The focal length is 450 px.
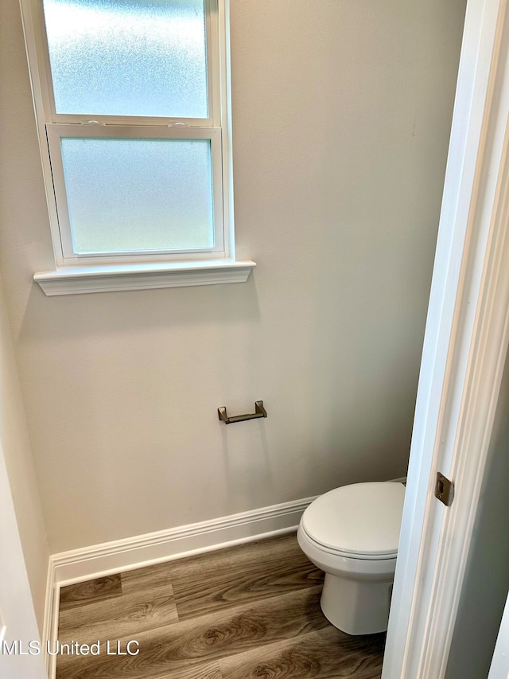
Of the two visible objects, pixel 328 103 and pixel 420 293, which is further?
pixel 420 293

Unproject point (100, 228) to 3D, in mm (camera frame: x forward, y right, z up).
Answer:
(1489, -514, 369)

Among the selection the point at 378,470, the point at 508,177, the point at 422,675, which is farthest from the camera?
the point at 378,470

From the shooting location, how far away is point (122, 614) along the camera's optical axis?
1623 millimetres

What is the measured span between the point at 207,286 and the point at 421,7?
1.19m

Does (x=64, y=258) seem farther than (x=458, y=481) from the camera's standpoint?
Yes

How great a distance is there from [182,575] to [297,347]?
1023 mm

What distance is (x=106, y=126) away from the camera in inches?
54.7

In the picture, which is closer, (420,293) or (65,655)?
(65,655)

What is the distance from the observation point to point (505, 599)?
91cm

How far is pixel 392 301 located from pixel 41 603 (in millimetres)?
1659

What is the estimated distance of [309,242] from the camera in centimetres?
163

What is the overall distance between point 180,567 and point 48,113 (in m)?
1.72

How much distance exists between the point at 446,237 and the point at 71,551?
68.1 inches

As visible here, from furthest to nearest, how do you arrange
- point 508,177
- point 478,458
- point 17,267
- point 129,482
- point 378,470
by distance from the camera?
point 378,470 → point 129,482 → point 17,267 → point 478,458 → point 508,177

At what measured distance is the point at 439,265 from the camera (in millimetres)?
758

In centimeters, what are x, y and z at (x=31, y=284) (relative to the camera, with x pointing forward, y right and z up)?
(139, -70, 17)

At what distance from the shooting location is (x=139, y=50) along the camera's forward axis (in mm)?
1376

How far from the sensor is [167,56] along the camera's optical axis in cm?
141

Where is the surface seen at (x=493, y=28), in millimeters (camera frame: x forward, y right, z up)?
(609, 326, 425)

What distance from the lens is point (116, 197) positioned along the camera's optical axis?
57.9 inches

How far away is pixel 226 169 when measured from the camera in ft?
5.04

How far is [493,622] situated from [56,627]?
1395mm
